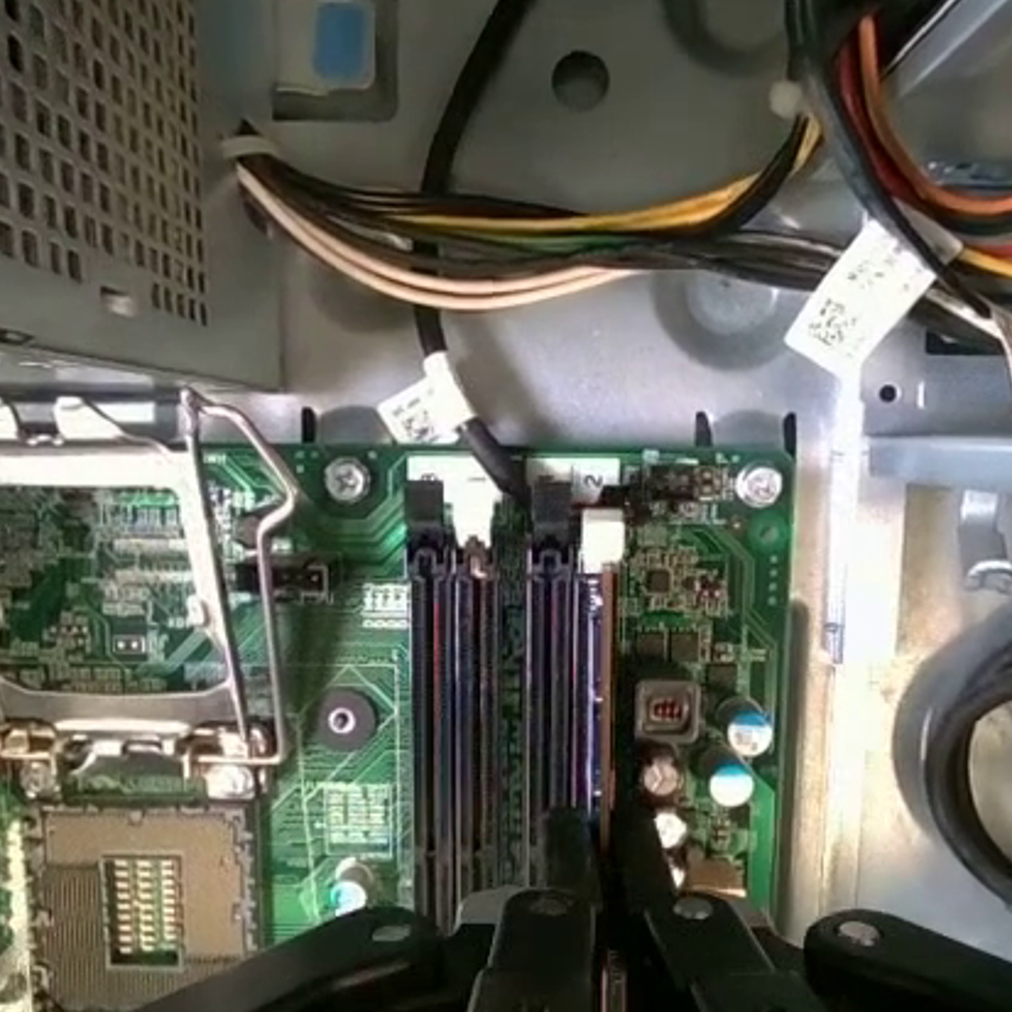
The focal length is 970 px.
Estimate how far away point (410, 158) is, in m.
0.172
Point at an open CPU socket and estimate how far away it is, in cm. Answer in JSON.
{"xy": [143, 871], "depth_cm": 18.0}
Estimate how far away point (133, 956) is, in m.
0.182
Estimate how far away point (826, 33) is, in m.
0.116
